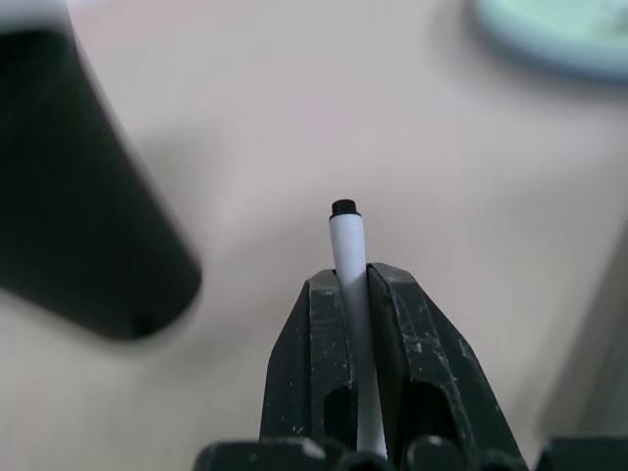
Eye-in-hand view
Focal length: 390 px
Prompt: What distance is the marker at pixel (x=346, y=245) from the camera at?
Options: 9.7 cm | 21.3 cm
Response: 9.7 cm

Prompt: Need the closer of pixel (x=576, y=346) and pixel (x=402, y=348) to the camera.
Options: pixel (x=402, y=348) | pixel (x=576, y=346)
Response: pixel (x=402, y=348)

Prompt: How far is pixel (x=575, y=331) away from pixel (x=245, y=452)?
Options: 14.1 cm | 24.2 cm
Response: 14.1 cm

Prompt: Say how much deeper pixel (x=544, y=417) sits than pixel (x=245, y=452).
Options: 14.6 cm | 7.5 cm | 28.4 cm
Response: 7.5 cm

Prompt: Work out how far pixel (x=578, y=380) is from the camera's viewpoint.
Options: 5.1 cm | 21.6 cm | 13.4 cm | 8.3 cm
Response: 13.4 cm

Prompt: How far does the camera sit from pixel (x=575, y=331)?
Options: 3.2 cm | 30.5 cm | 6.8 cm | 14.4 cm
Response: 14.4 cm

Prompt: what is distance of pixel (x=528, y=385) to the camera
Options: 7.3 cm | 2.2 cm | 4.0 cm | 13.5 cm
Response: 13.5 cm

